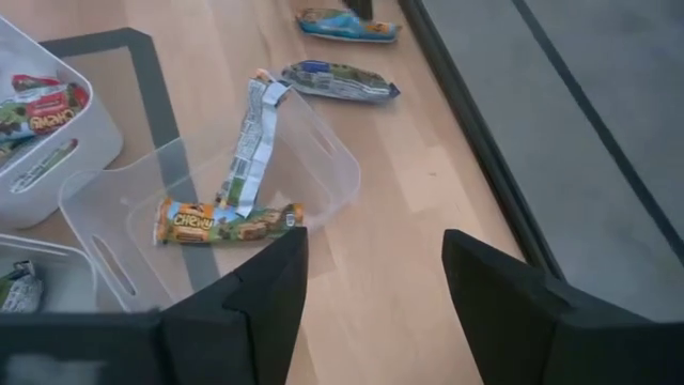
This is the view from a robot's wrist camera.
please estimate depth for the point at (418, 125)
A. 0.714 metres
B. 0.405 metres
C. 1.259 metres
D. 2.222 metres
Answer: B
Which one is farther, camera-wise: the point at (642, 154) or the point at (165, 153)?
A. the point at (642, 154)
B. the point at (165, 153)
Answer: A
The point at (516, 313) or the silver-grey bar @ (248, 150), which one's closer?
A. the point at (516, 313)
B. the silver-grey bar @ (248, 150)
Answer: A
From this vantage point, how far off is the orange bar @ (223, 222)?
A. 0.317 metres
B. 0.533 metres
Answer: A
